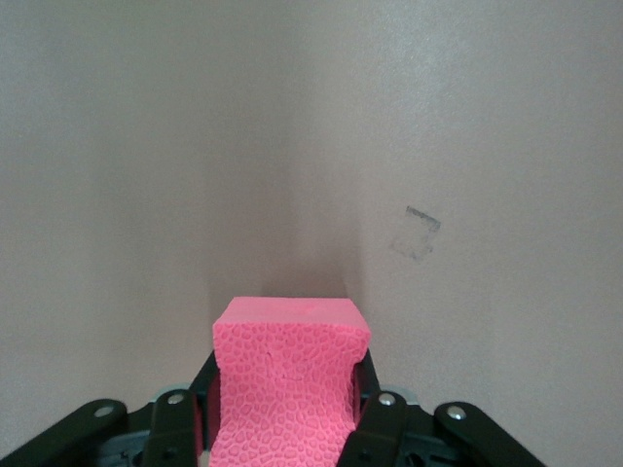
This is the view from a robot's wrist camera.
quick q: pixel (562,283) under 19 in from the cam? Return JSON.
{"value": true}
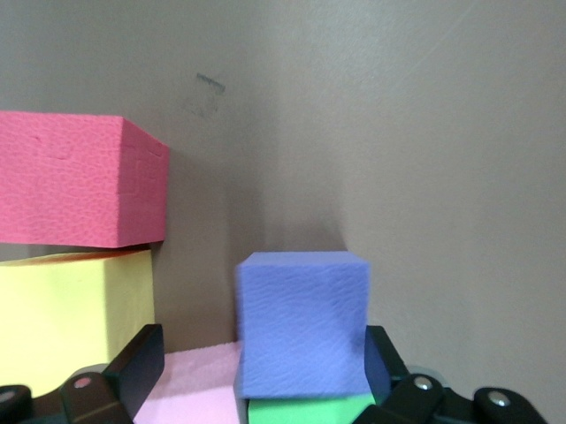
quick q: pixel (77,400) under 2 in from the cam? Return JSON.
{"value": false}
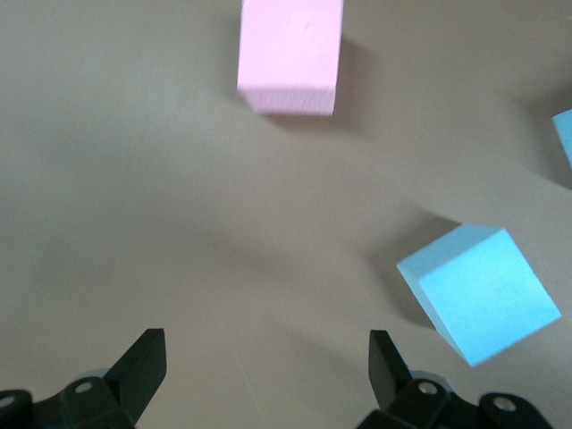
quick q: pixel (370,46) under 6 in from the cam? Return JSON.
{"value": false}
